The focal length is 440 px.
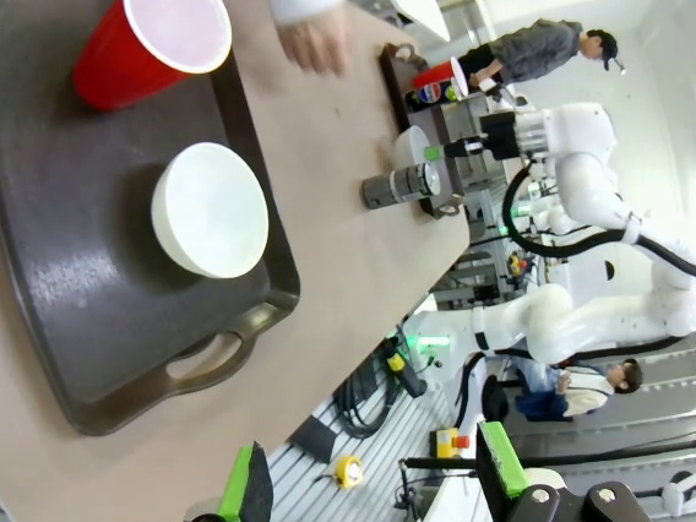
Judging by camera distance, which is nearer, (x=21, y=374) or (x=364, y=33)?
(x=21, y=374)

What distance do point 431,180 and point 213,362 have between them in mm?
413

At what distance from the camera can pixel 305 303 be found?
0.52 meters

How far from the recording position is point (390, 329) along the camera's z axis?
70.0cm

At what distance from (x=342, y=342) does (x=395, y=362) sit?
0.40 meters

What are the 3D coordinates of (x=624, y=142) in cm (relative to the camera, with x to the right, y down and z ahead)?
(250.8, -110.0, 341.0)

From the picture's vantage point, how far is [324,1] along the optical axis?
0.43 m

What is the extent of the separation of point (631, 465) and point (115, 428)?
10.935 feet

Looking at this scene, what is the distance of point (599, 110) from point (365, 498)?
85.6cm

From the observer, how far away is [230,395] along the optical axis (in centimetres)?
39.5

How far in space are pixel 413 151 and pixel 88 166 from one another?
1.982ft

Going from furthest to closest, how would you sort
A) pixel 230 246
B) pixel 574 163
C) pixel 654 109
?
pixel 654 109 > pixel 574 163 > pixel 230 246

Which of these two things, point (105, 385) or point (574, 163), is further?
point (574, 163)

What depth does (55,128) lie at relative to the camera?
0.28 meters

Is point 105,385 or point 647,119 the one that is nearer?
point 105,385

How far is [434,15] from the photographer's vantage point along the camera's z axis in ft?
4.92

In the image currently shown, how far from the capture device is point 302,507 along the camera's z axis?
64.5 cm

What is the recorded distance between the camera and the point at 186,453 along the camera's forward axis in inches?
13.22

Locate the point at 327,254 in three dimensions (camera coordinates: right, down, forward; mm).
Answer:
(-26, -9, 580)

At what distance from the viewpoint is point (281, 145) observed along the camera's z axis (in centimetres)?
52.7

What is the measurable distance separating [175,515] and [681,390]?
4123 millimetres

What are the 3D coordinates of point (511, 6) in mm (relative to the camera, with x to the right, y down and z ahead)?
(1453, -2291, 3348)

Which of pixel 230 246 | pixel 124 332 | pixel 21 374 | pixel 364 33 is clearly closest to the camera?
pixel 21 374
